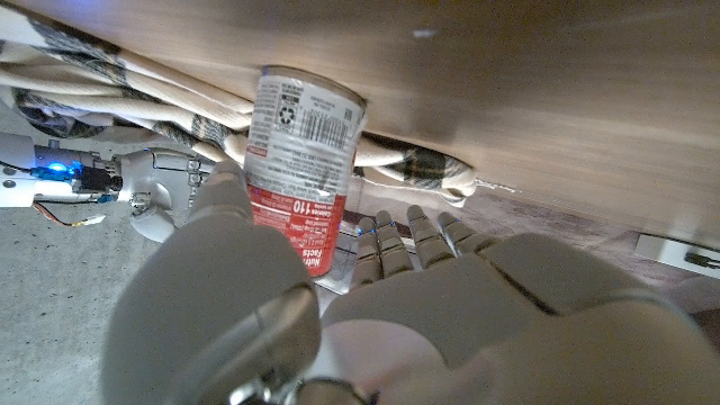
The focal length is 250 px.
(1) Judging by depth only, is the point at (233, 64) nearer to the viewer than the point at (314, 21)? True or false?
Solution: false
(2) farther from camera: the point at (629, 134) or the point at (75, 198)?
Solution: point at (75, 198)
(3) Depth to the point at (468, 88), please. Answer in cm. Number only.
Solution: 9.4
